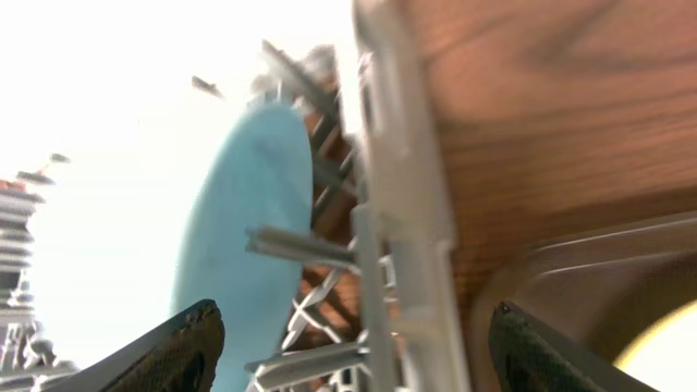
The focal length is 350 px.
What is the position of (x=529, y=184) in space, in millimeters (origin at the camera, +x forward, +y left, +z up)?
(190, -96, 7)

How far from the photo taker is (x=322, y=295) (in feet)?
0.72

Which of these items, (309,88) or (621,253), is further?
(309,88)

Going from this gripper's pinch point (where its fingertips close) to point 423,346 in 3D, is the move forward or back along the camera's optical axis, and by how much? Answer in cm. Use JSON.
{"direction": "forward", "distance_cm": 4.2}

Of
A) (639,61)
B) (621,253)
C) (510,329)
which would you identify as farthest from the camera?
(639,61)

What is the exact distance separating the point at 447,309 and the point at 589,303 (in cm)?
6.6

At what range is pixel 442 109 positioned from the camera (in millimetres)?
227

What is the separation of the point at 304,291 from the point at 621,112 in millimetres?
204

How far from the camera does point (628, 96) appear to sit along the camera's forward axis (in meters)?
0.18

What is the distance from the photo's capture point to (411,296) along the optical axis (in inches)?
5.53

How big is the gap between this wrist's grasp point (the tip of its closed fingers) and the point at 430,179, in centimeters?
11.1

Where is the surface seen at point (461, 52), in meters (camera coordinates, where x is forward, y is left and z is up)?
(0.232, -0.072, 0.095)

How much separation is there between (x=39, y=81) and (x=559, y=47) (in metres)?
0.44

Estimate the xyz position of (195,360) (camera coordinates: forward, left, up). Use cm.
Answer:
(8.5, 3.8, -4.0)

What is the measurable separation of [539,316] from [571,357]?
0.12 meters

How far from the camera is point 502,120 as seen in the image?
0.21 metres

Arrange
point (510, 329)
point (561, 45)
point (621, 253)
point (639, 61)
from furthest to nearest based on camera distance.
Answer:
point (561, 45) > point (639, 61) > point (621, 253) > point (510, 329)

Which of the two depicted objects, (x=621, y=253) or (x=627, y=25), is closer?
(x=621, y=253)

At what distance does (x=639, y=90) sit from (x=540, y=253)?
0.319 feet

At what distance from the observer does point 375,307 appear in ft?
0.36

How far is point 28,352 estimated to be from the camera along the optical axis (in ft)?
1.11

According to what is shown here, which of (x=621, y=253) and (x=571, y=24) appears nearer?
(x=621, y=253)

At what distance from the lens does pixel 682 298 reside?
147 millimetres

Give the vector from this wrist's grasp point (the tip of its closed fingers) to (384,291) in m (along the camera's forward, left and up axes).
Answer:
(0.017, -0.012, 0.004)

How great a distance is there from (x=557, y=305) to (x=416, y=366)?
0.08m

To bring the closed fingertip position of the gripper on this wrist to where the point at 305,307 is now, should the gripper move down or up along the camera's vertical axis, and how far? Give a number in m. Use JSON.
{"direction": "down", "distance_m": 0.035}

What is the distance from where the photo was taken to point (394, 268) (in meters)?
0.14
